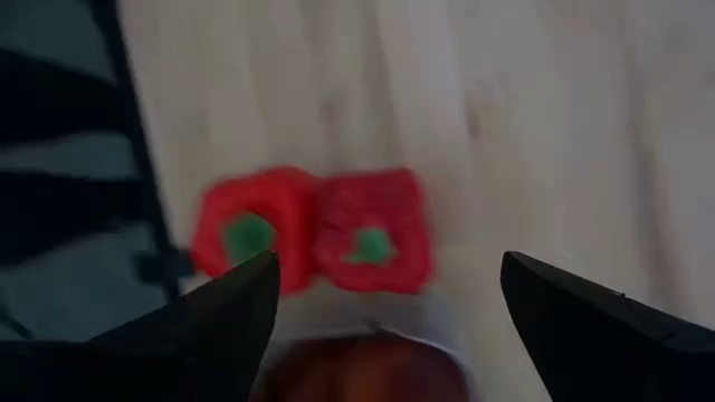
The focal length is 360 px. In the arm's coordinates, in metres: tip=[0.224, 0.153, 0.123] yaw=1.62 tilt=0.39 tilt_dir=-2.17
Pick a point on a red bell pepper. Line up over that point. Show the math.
Red bell pepper: at (373, 236)
Where the gripper would land: (427, 225)
Offset right in the picture ≈ -0.024 m
Offset up in the picture ≈ -0.005 m
Picture right, in the arm's axes = (cos(yaw), sin(yaw)) = (cos(1.62), sin(1.62)) = (-0.049, 0.999)
Picture up, in the arm's axes = (-sin(yaw), cos(yaw)) = (-0.999, -0.049)
Move = offset right × picture right + offset up × picture up = -0.024 × (-0.049, 0.999) + (-0.005) × (-0.999, -0.049) = (0.006, -0.024) m
New position = tip + move = (0.224, 0.153) + (0.006, -0.024) = (0.230, 0.129) m
Distance to move = √(0.006² + (-0.024)²) = 0.025 m
Lined up to begin with (within 0.02 m)? 0.025 ≥ 0.02, so no
